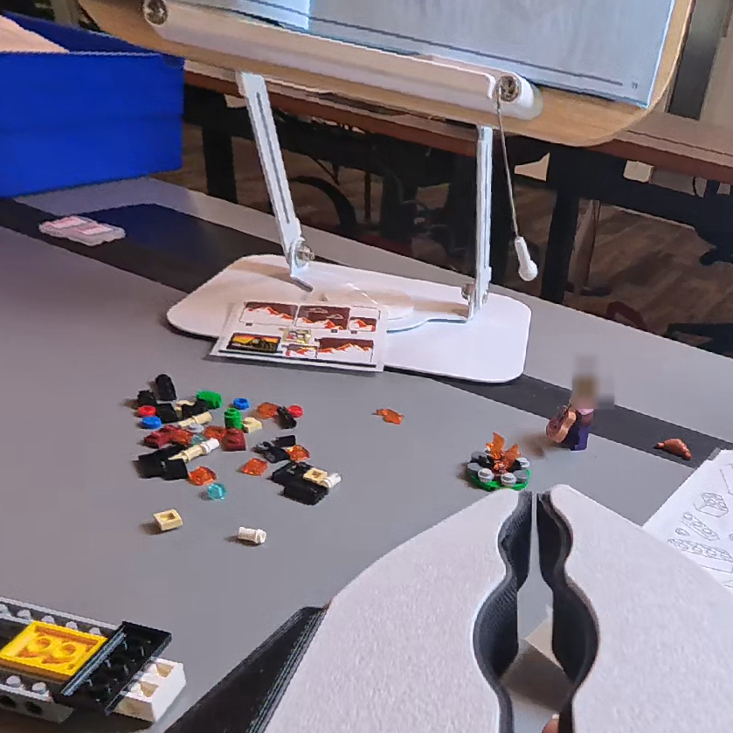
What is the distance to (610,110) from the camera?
0.384m

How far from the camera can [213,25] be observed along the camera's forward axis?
0.444 metres

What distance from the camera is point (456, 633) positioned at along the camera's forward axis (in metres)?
0.085

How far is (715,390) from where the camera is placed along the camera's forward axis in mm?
462

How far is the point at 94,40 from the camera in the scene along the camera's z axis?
87.4 cm
